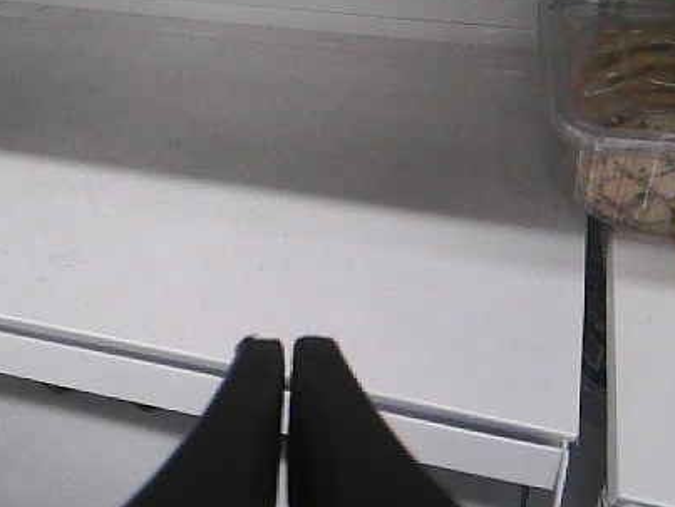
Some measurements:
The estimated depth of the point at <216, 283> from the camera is 0.479 m.
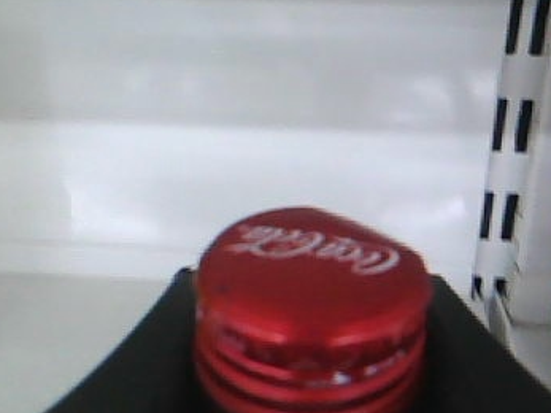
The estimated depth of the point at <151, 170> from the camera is 0.394 m.
